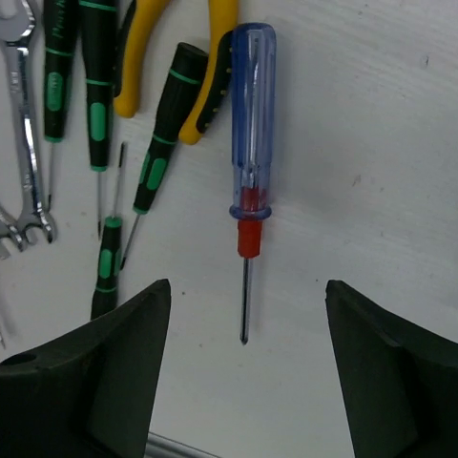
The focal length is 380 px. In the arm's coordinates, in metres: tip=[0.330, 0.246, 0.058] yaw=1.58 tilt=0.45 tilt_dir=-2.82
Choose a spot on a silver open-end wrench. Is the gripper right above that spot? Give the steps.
Silver open-end wrench: at (12, 32)
Spot straight below the gripper: (265, 224)
Offset right in the picture ≈ -0.136 m
Offset up in the picture ≈ 0.100 m
Picture right, in the arm's axes = (cos(yaw), sin(yaw)) = (cos(1.58), sin(1.58)) = (-0.009, 1.000)
Picture up, in the arm's axes = (-sin(yaw), cos(yaw)) = (-1.000, -0.009)
Move = offset right * picture right + offset up * picture up = -0.136 * (-0.009, 1.000) + 0.100 * (-1.000, -0.009) = (-0.099, -0.137) m
New position = tip + move = (0.330, 0.246) + (-0.099, -0.137) = (0.231, 0.109) m
Distance to move = sqrt((-0.099)^2 + (-0.137)^2) = 0.169 m
Lined up (within 0.02 m)? 0.169 >= 0.02, so no
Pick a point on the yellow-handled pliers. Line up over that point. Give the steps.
Yellow-handled pliers: at (144, 13)
Spot straight below the gripper: (265, 224)
Offset right in the picture ≈ -0.058 m
Offset up in the picture ≈ 0.106 m
Picture right, in the arm's axes = (cos(yaw), sin(yaw)) = (cos(1.58), sin(1.58)) = (-0.009, 1.000)
Picture up, in the arm's axes = (-sin(yaw), cos(yaw)) = (-1.000, -0.009)
Move = offset right * picture right + offset up * picture up = -0.058 * (-0.009, 1.000) + 0.106 * (-1.000, -0.009) = (-0.105, -0.059) m
New position = tip + move = (0.330, 0.246) + (-0.105, -0.059) = (0.225, 0.187) m
Distance to move = sqrt((-0.105)^2 + (-0.059)^2) = 0.120 m
Lined up already (within 0.02 m)? 0.120 >= 0.02, so no
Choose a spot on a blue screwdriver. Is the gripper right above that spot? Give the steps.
Blue screwdriver: at (254, 40)
Spot straight below the gripper: (265, 224)
Offset right in the picture ≈ -0.006 m
Offset up in the picture ≈ 0.093 m
Picture right, in the arm's axes = (cos(yaw), sin(yaw)) = (cos(1.58), sin(1.58)) = (-0.009, 1.000)
Picture up, in the arm's axes = (-sin(yaw), cos(yaw)) = (-1.000, -0.009)
Move = offset right * picture right + offset up * picture up = -0.006 * (-0.009, 1.000) + 0.093 * (-1.000, -0.009) = (-0.093, -0.007) m
New position = tip + move = (0.330, 0.246) + (-0.093, -0.007) = (0.237, 0.239) m
Distance to move = sqrt((-0.093)^2 + (-0.007)^2) = 0.093 m
Lined up (within 0.02 m)? 0.093 >= 0.02, so no
